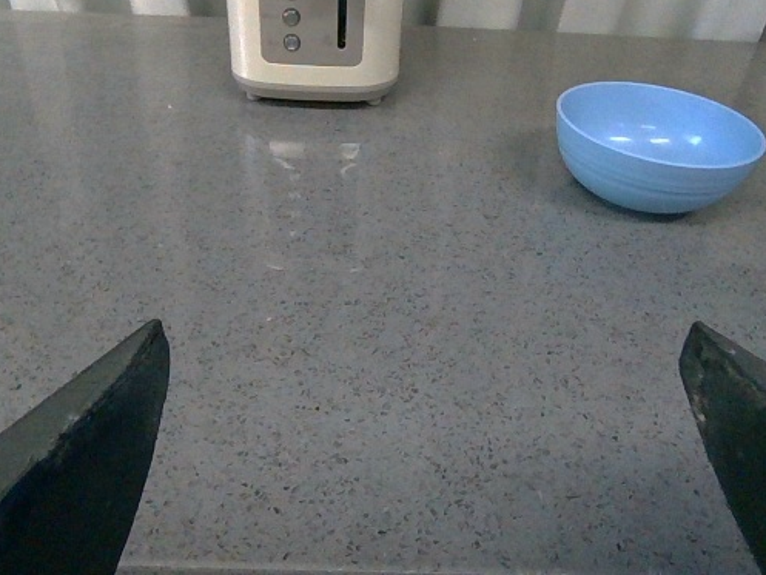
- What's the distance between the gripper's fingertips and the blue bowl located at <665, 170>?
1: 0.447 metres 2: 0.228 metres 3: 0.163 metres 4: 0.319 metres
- 4
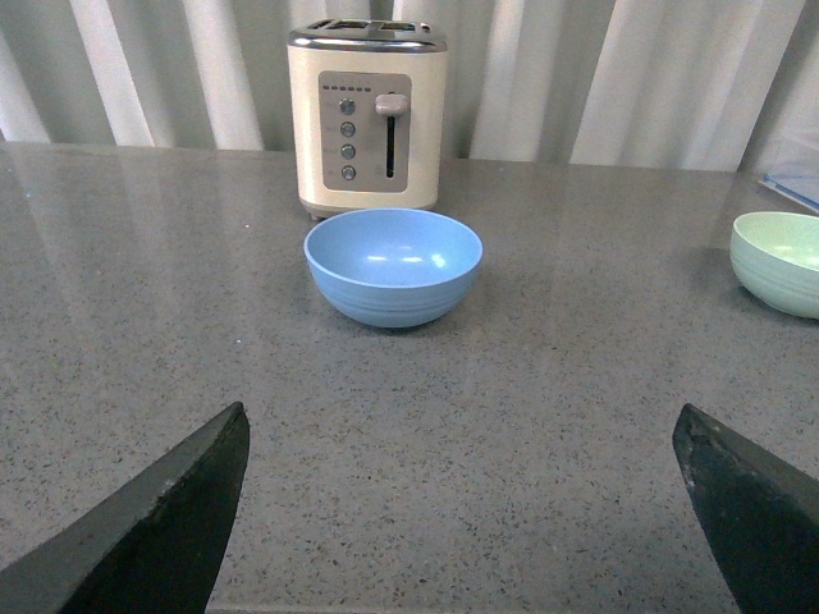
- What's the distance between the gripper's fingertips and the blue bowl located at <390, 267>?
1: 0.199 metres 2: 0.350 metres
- 2
